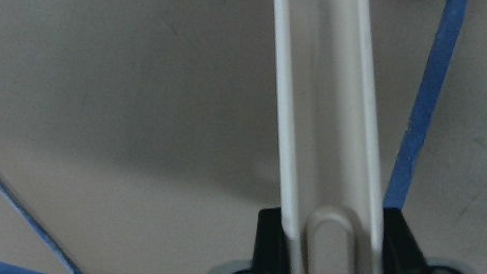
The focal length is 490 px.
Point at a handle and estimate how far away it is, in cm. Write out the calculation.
Pixel: (332, 201)
Edge pixels: (279, 144), (377, 137)
Apparent size = √((377 - 279)² + (144 - 137)²) = 98 px
Real size ≈ 2.9 cm
Distance = focal length × real size / apparent size = 490 × 2.9 / 98 = 14.5 cm
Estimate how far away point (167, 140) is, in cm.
22.9
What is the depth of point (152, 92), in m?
0.227
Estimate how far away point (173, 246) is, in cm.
23.3
